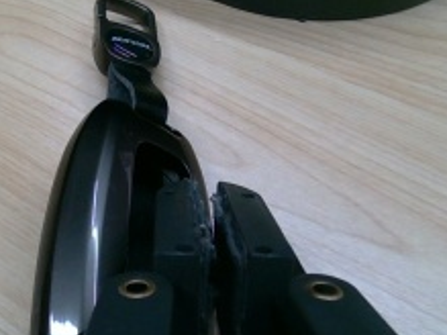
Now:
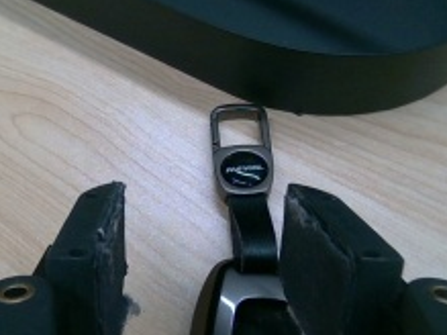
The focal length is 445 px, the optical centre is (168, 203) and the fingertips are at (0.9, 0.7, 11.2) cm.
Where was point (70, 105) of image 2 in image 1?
[54, 22]
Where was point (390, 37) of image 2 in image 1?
out of view
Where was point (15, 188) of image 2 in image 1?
out of view
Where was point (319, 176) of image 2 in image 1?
[331, 78]
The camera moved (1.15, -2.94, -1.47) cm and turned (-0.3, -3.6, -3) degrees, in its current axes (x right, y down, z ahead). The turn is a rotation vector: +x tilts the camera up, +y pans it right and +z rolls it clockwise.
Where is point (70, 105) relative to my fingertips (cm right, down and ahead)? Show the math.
Match in image 1: (54, 22)
Lens distortion: small
Corrected for the turn = (54, 22) rotated by (0.3, 3.6, 3) degrees = (93, 17)
Disparity in y = 17 - 105 = -88 px
Pixels from centre = 17 - 203 = -186 px
Depth = (focal length * move down - pixels from centre * move ahead) / disparity = (445 * (-2.94) - (-186) * (-1.47)) / (-88) = (-1308.3 - 273.42) / (-88) = -1581.72 / (-88) = 18.0 cm
Right of the camera = (x - centre x) * depth / focal length = (70 - 168) * 18.0 / 445 = -4.0 cm
Down from the camera = (y - centre y) * depth / focal length = (105 - 203) * 18.0 / 445 = -4.0 cm
From the fingertips = (right, down, depth) - fingertips = (-4.0, -4.0, 18.0) - (0.9, 0.7, 11.2) = (-4.9, -4.7, 6.8) cm
If I closed now, would that point be between the fingertips? no
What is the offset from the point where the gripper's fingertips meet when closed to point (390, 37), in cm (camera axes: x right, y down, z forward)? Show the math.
Match in image 1: out of view, so can't triangulate
Depth by eye ≈ 18.5 cm
Right of the camera = (x - centre x) * depth / focal length = (390 - 168) * 18.5 / 445 = 9.2 cm
Down from the camera = (y - centre y) * depth / focal length = (37 - 203) * 18.5 / 445 = -6.9 cm
From the fingertips = (right, down, depth) - fingertips = (9.2, -6.9, 18.5) - (0.9, 0.7, 11.2) = (8.3, -7.6, 7.3) cm
If I closed now, would that point be between the fingertips? no
